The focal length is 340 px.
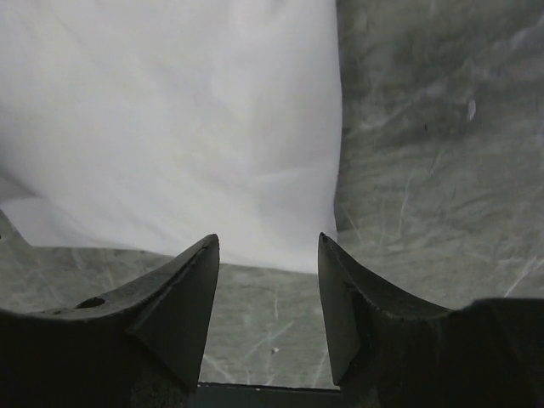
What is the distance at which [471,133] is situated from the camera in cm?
16.4

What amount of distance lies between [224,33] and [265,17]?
2.2 cm

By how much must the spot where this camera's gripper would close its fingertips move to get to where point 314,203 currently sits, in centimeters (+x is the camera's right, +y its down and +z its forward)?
(2.7, -1.8, 5.3)

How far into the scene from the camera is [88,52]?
0.578 feet

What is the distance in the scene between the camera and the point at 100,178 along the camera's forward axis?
22.2cm

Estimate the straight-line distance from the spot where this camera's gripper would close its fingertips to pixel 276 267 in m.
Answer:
0.095

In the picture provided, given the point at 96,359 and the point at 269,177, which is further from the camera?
the point at 269,177

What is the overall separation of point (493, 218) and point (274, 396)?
12.05 inches

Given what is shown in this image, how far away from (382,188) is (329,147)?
0.133 ft

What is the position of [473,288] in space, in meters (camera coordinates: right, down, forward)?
(0.132, 0.058, 0.224)

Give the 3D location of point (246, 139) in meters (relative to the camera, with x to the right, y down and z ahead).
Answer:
(-0.018, -0.035, 0.186)

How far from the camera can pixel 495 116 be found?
0.157 m

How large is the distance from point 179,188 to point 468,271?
196 mm

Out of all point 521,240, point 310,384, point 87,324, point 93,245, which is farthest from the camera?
point 310,384

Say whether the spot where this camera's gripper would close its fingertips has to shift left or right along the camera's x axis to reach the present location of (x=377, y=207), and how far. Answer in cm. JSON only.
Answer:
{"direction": "right", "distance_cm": 6.5}

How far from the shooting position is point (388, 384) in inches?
2.36

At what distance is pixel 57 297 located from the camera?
34.3 centimetres

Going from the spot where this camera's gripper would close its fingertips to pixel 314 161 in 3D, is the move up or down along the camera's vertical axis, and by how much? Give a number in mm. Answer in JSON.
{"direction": "up", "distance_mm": 41}

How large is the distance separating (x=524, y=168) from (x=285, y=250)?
14.3 cm

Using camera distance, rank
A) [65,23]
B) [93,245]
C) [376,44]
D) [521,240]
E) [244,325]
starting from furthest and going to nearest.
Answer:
[244,325], [93,245], [521,240], [65,23], [376,44]

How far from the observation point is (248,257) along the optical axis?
0.775 feet

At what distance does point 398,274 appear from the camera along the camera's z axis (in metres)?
0.230

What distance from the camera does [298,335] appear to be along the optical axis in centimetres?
29.6

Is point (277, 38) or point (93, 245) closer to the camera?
point (277, 38)

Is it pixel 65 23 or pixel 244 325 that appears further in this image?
pixel 244 325

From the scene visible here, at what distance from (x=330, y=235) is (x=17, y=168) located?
0.224 metres

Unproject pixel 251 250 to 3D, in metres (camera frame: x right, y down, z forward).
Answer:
(-0.019, 0.033, 0.232)
